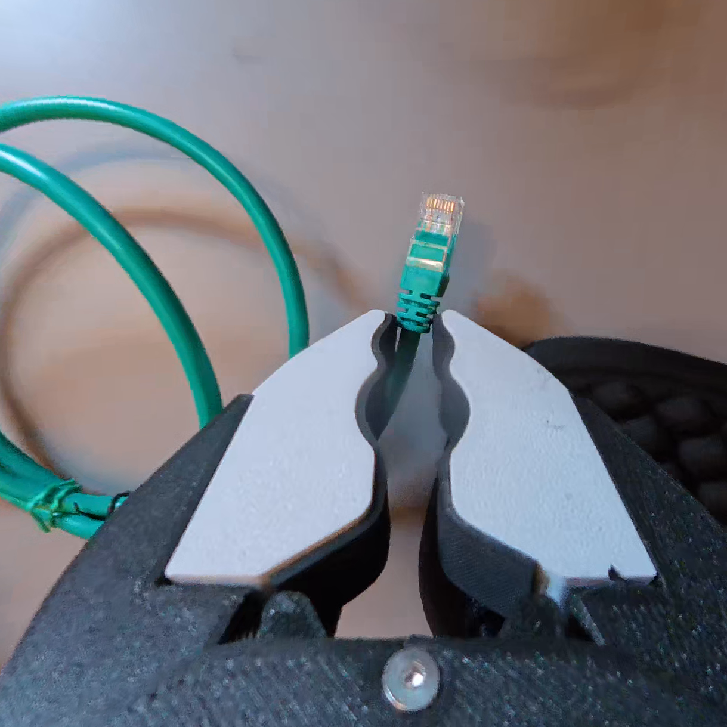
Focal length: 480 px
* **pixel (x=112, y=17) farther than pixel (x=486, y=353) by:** 53 millimeters.
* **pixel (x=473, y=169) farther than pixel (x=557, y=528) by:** 87 millimeters.
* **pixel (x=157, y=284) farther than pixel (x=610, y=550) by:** 53 millimeters.
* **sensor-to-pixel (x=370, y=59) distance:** 153 millimeters.
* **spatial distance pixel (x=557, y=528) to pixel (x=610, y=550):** 7 millimeters.
